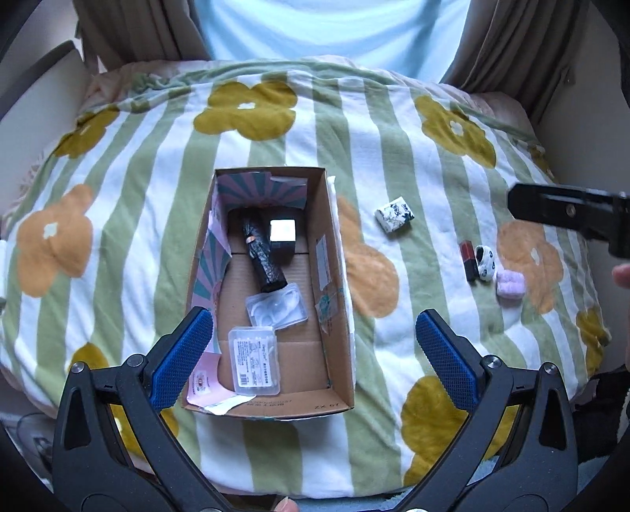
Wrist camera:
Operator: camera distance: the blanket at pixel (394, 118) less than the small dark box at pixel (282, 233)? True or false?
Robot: False.
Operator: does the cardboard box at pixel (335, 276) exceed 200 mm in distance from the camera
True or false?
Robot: True.
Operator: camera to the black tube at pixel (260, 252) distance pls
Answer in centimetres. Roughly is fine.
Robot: Approximately 36 cm.
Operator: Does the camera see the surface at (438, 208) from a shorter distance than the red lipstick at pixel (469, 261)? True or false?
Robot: False.
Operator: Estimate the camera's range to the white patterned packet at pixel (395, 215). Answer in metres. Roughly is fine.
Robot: Approximately 0.44 m.
